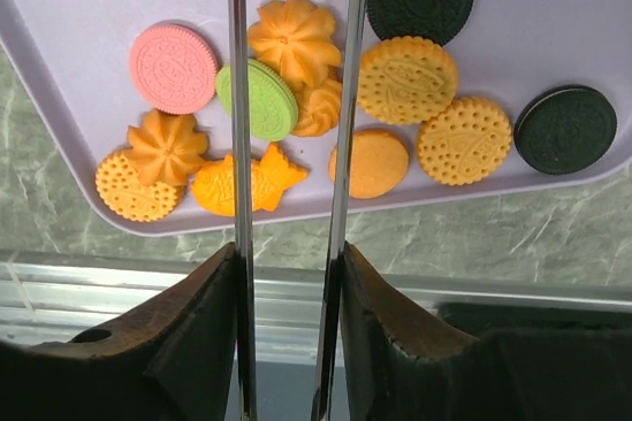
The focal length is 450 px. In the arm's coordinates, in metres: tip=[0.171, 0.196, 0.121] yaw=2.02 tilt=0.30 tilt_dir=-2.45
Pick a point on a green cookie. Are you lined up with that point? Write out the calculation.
Green cookie: pixel (268, 100)
Going straight down, the gripper lands at: (310, 130)
Offset right in the image ≈ -0.018 m
Offset up in the image ≈ 0.021 m
Image right, in the arm's axes = (cos(yaw), sin(yaw)) = (cos(2.02), sin(2.02)) = (-0.434, 0.901)
Image up, in the arm's axes = (-sin(yaw), cos(yaw)) = (-0.901, -0.434)
Move = offset right * image right + offset up * image up = -0.018 * (-0.434, 0.901) + 0.021 * (-0.901, -0.434) = (-0.011, -0.025) m
Target = tip + move = (0.171, 0.196) + (-0.011, -0.025) = (0.160, 0.171) m
Distance to move = sqrt((-0.011)^2 + (-0.025)^2) = 0.027 m
Lined up (within 0.02 m)? 0.027 >= 0.02, so no
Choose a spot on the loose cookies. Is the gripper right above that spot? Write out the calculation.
Loose cookies: pixel (406, 81)
Going straight down, the gripper lands at: (310, 130)
Offset right in the image ≈ 0.045 m
Offset up in the image ≈ 0.029 m
Image right, in the arm's axes = (cos(yaw), sin(yaw)) = (cos(2.02), sin(2.02)) = (-0.434, 0.901)
Image up, in the arm's axes = (-sin(yaw), cos(yaw)) = (-0.901, -0.434)
Move = offset right * image right + offset up * image up = 0.045 * (-0.434, 0.901) + 0.029 * (-0.901, -0.434) = (-0.046, 0.028) m
Target = tip + move = (0.171, 0.196) + (-0.046, 0.028) = (0.125, 0.224) m
Distance to move = sqrt((-0.046)^2 + 0.028^2) = 0.054 m
Lined up (within 0.02 m)? 0.054 >= 0.02, so no
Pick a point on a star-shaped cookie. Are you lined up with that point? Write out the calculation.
Star-shaped cookie: pixel (167, 148)
Going straight down, the gripper lands at: (310, 130)
Offset right in the image ≈ -0.073 m
Offset up in the image ≈ -0.009 m
Image right, in the arm's axes = (cos(yaw), sin(yaw)) = (cos(2.02), sin(2.02)) = (-0.434, 0.901)
Image up, in the arm's axes = (-sin(yaw), cos(yaw)) = (-0.901, -0.434)
Move = offset right * image right + offset up * image up = -0.073 * (-0.434, 0.901) + (-0.009) * (-0.901, -0.434) = (0.040, -0.062) m
Target = tip + move = (0.171, 0.196) + (0.040, -0.062) = (0.211, 0.134) m
Distance to move = sqrt(0.040^2 + (-0.062)^2) = 0.074 m
Lined up (within 0.02 m)? 0.074 >= 0.02, so no
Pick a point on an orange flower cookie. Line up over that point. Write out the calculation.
Orange flower cookie: pixel (295, 40)
Going straight down, the gripper lands at: (310, 130)
Offset right in the image ≈ -0.006 m
Offset up in the image ≈ 0.046 m
Image right, in the arm's axes = (cos(yaw), sin(yaw)) = (cos(2.02), sin(2.02)) = (-0.434, 0.901)
Image up, in the arm's axes = (-sin(yaw), cos(yaw)) = (-0.901, -0.434)
Move = offset right * image right + offset up * image up = -0.006 * (-0.434, 0.901) + 0.046 * (-0.901, -0.434) = (-0.039, -0.025) m
Target = tip + move = (0.171, 0.196) + (-0.039, -0.025) = (0.132, 0.171) m
Distance to move = sqrt((-0.039)^2 + (-0.025)^2) = 0.046 m
Already lined up (within 0.02 m)? 0.046 >= 0.02, so no
